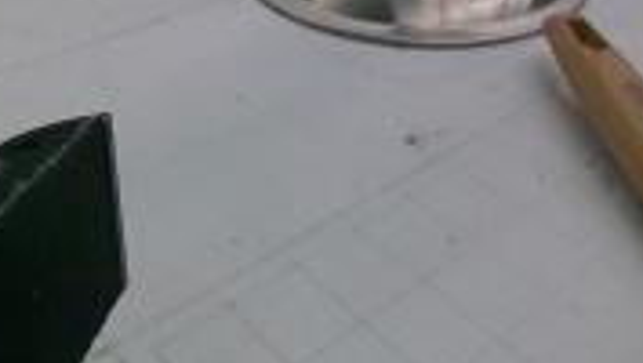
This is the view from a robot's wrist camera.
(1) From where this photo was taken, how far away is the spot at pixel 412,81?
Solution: Approximately 26.6 centimeters
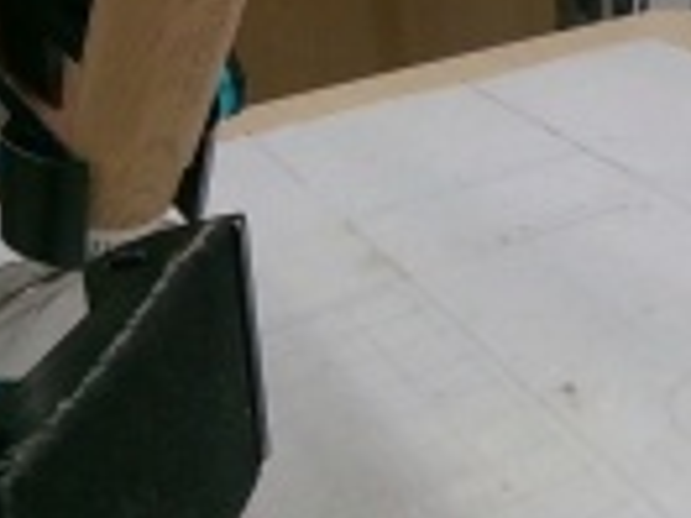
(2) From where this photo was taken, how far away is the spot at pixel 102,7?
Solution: Approximately 17.4 centimeters
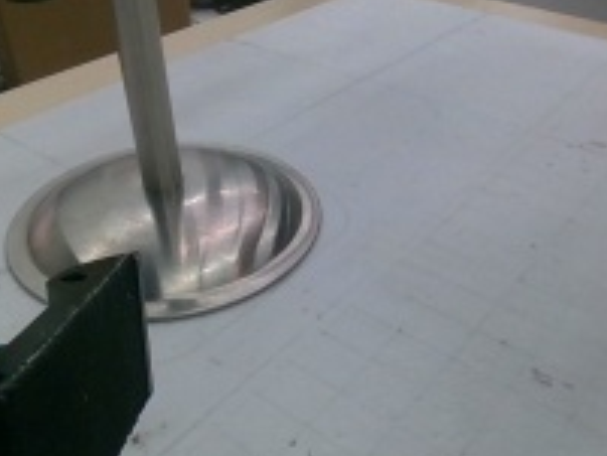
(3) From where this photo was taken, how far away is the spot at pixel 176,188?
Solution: Approximately 31.7 centimeters
